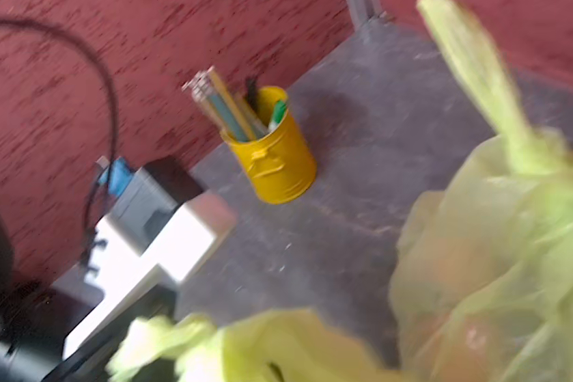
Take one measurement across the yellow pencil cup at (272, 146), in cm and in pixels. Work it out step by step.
Real span ≈ 8.3 cm
Edges: (242, 164), (299, 130)
Span in the image = √((299 - 242)² + (164 - 130)²) = 66 px
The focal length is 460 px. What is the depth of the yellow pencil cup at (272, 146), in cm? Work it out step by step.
Depth = focal length × real span / span in the image = 460 × 8.3 / 66 = 57.8 cm
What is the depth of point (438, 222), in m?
0.332
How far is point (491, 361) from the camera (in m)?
0.309
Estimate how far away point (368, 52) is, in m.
0.759
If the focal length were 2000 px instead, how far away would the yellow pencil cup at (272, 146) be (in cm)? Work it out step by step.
Depth = focal length × real span / span in the image = 2000 × 8.3 / 66 = 251.5 cm
